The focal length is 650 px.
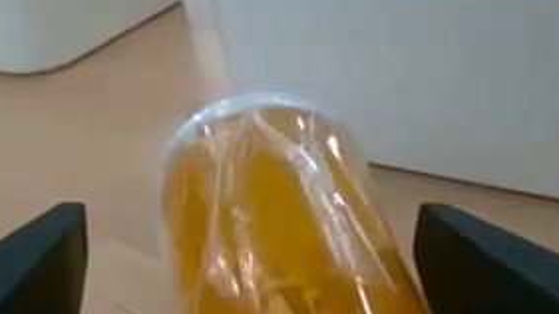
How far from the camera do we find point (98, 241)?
16.8 cm

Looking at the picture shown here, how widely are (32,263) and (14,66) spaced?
0.22 metres

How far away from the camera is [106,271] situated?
157 mm

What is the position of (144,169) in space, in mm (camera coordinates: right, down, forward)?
(-42, 4, 198)

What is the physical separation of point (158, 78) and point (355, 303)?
0.19 meters

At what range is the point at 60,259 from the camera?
86mm

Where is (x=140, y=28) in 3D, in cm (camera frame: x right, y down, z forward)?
(-7.1, -6.5, 31.6)

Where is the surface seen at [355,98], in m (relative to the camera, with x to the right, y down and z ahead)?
(0.020, -0.017, 0.183)

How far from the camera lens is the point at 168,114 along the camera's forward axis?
23.0cm

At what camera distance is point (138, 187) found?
18.9 centimetres

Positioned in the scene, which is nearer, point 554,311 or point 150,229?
point 554,311

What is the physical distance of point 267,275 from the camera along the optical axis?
9.4 centimetres

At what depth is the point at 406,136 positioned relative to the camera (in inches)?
7.18

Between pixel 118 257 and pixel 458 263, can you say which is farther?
pixel 118 257

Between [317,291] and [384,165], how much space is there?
0.10 metres

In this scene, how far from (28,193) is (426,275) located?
0.13 metres

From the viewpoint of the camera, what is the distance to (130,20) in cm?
31.0

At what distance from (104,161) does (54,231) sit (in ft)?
0.38

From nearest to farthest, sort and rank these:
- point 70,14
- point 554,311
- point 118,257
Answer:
point 554,311 → point 118,257 → point 70,14

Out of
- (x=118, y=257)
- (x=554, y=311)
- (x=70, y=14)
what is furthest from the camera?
(x=70, y=14)

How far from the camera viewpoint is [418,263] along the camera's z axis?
0.363 feet

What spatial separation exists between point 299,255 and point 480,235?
25 mm
